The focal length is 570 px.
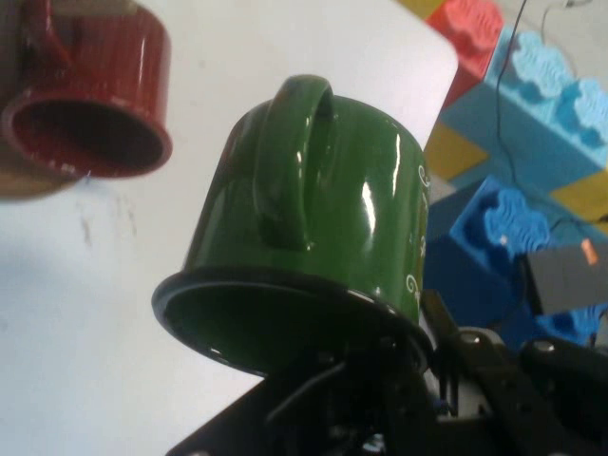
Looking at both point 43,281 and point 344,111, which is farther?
point 43,281

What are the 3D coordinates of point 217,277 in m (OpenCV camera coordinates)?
(-0.021, 0.012, 0.140)

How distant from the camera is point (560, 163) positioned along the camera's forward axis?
45.40 inches

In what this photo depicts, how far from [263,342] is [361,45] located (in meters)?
0.460

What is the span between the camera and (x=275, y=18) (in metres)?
0.557

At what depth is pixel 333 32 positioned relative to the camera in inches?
22.94

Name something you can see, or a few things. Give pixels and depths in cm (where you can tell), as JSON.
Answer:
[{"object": "red mug", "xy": [95, 104]}, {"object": "white table", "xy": [85, 332], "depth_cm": 40.9}, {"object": "green mug", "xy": [323, 237], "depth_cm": 14.2}]

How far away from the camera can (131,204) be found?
17.58 inches

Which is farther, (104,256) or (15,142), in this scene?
(104,256)

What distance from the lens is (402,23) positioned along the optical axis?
0.627 metres

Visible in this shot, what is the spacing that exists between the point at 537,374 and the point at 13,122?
32.0 centimetres

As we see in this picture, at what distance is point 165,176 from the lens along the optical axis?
1.526 ft

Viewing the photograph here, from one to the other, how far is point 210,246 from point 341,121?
0.168 feet

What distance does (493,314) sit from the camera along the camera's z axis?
1064 millimetres

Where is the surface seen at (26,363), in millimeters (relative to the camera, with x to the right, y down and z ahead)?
(-186, 91, 387)

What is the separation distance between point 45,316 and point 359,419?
32.7 cm

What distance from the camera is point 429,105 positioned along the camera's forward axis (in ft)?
2.000

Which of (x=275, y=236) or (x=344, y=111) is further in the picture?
(x=344, y=111)
